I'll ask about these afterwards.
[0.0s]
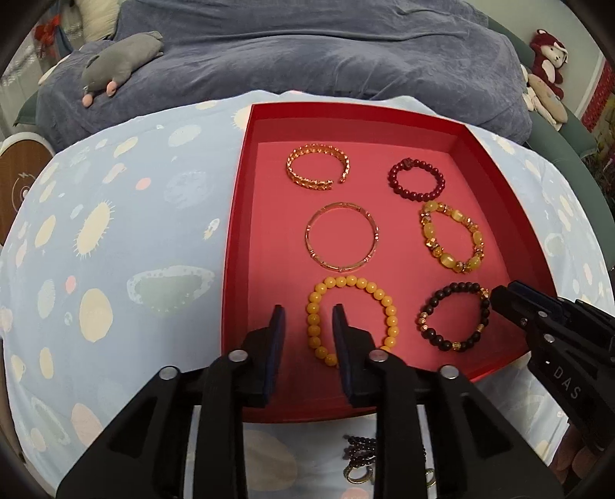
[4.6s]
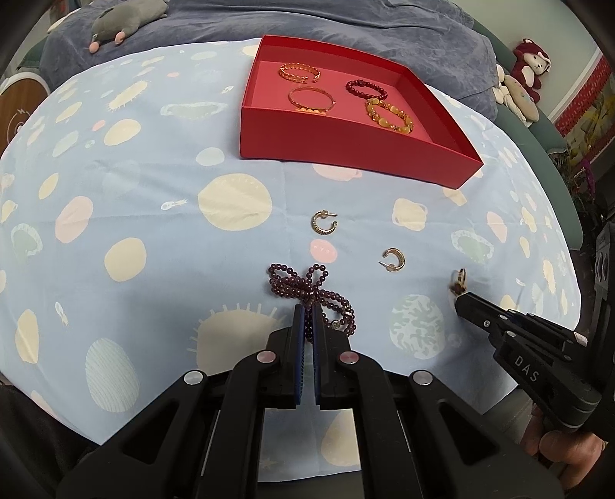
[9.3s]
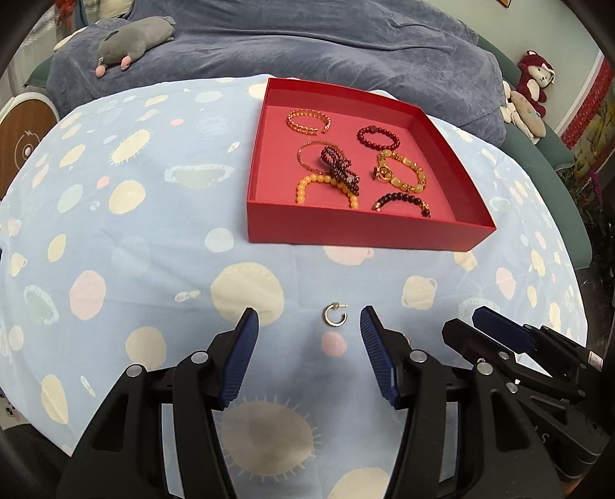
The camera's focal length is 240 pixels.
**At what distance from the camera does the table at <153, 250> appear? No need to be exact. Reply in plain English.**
17 cm from the camera.

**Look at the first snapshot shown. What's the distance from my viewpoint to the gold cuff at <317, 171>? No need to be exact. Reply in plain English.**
I'd say 21 cm.

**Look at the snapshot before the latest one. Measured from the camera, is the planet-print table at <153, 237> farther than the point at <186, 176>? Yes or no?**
No

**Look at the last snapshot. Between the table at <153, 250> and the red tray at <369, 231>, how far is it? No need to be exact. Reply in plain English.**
That's roughly 18 cm.

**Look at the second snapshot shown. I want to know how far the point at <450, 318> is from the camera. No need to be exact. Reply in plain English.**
Approximately 16 cm.

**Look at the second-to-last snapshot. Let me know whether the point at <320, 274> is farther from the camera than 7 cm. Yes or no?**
Yes

